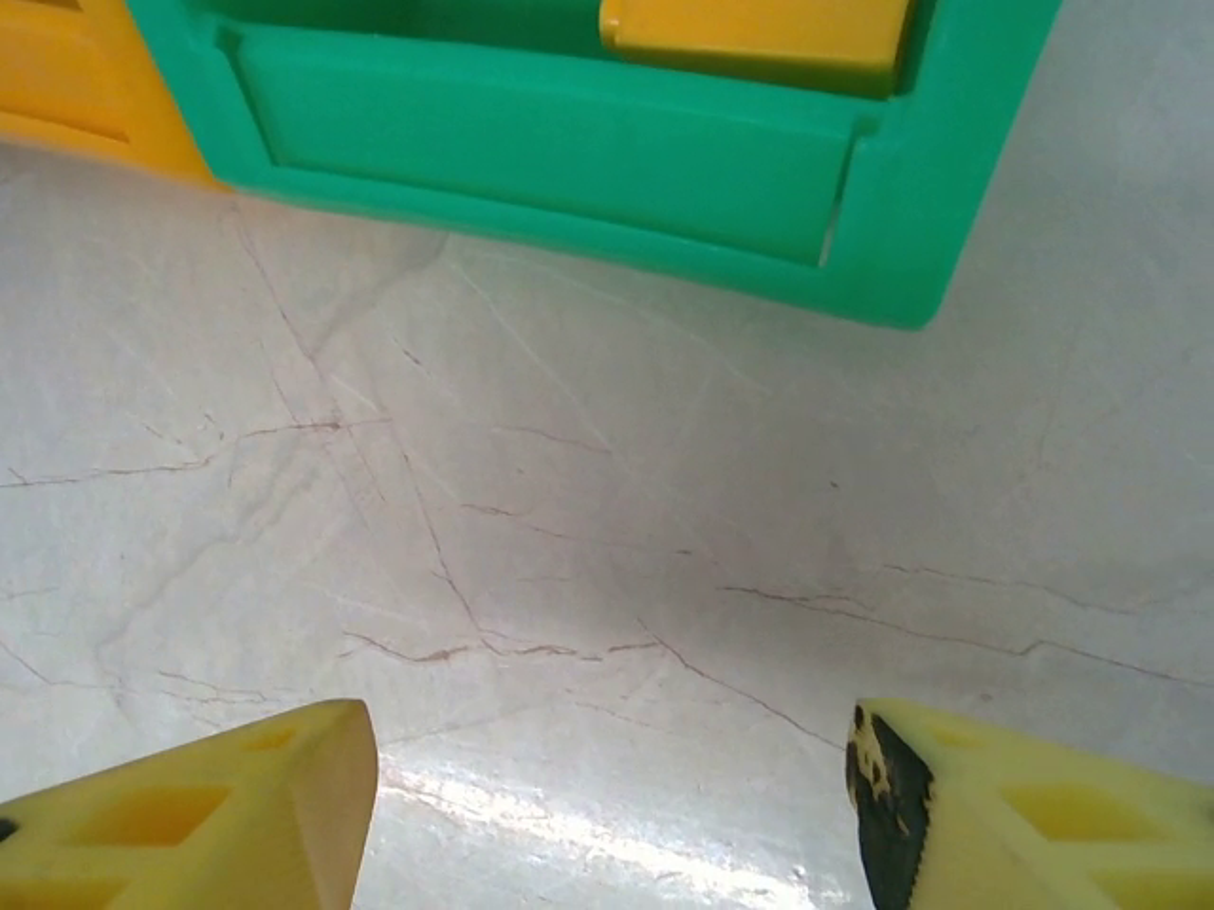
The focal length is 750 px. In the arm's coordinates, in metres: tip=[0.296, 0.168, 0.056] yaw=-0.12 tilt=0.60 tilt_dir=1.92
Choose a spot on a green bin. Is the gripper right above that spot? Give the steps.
Green bin: pixel (570, 133)
Spot straight below the gripper: (681, 666)
Error right in the picture ≈ -0.006 m
Error up in the picture ≈ 0.080 m
Picture right, in the arm's axes = (cos(yaw), sin(yaw)) = (cos(-0.12), sin(-0.12)) = (0.993, -0.120)
Picture up, in the arm's axes = (-sin(yaw), cos(yaw)) = (0.120, 0.993)
Move = error right × picture right + error up × picture up = -0.006 × (0.993, -0.120) + 0.080 × (0.120, 0.993) = (0.004, 0.080) m
New position = tip + move = (0.296, 0.168) + (0.004, 0.080) = (0.300, 0.248) m
Distance to move = √(0.004² + 0.080²) = 0.080 m
Lined up (within 0.02 m)? 0.080 ≥ 0.02, so no
